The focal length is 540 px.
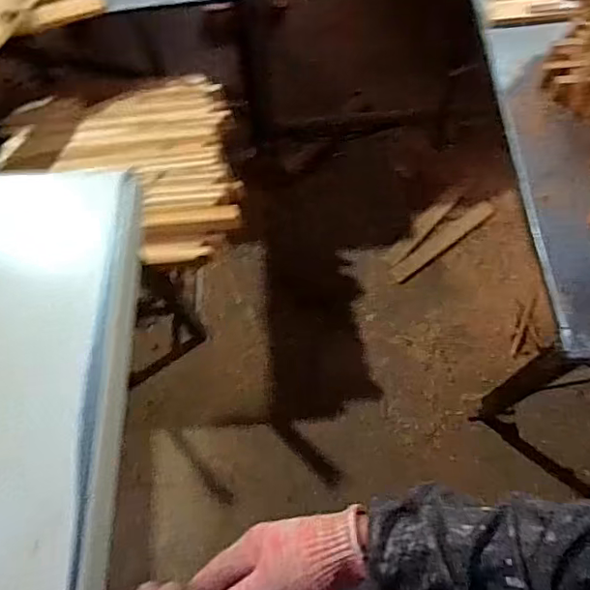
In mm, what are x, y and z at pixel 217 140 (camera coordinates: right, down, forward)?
(-172, -340, 1194)

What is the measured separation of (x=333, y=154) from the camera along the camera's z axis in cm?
176.5

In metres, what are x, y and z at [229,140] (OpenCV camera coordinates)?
(-0.198, -0.468, 1.643)

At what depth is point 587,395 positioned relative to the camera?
1458mm

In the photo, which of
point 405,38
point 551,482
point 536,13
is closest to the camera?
point 536,13

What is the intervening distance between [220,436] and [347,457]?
0.348 m

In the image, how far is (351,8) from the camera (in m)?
1.588

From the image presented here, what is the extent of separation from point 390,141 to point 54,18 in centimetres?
99.1

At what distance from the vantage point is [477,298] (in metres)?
1.536

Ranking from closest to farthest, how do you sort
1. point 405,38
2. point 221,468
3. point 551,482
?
point 551,482
point 221,468
point 405,38

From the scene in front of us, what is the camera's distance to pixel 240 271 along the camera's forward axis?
1580mm

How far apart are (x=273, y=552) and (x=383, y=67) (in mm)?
1524

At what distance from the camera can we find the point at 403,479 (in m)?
1.414

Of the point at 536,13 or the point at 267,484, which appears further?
the point at 267,484

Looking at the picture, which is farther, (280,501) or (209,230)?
(280,501)

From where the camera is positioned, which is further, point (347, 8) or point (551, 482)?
point (347, 8)

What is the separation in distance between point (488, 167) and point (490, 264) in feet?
0.961

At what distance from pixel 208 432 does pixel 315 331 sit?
0.504 meters

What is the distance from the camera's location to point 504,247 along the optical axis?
156.5 centimetres

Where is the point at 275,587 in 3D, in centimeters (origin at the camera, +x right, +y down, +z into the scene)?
(-1.6, 23.5, 43.4)

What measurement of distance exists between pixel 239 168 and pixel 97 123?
52.7cm

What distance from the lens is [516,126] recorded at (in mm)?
1021

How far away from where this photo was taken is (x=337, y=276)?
1775 millimetres
